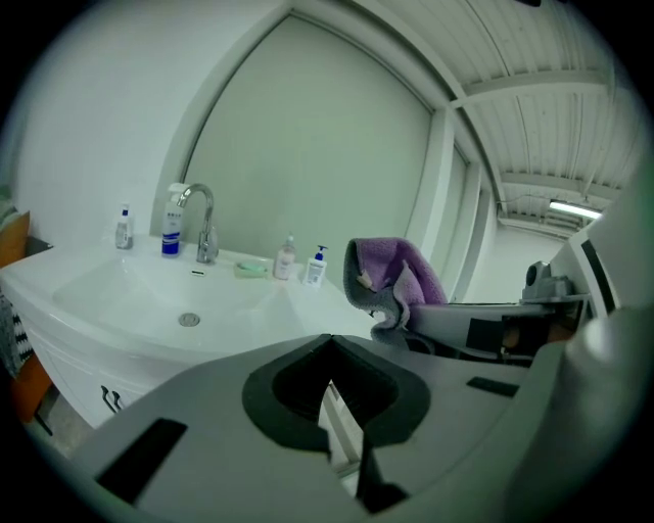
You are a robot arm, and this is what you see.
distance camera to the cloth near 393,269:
14 centimetres
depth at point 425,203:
115 centimetres
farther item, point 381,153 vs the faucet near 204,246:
point 381,153
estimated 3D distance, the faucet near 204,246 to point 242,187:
38 centimetres
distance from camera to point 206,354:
28 centimetres
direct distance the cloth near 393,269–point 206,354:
45 centimetres
